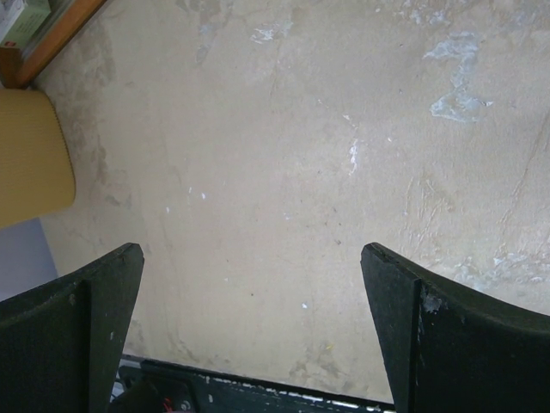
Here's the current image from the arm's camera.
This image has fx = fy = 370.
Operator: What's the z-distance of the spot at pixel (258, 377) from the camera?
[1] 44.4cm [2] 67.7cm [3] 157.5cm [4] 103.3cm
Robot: 1
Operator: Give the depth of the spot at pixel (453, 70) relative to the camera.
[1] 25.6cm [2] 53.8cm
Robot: 1
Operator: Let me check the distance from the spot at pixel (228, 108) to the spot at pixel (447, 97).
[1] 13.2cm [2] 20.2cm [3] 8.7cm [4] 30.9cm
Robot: 2
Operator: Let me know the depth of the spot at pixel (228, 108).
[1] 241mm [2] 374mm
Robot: 2
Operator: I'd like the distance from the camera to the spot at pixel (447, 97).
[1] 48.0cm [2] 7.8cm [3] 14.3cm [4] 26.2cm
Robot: 4
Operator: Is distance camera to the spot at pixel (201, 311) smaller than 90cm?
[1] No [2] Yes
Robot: 2
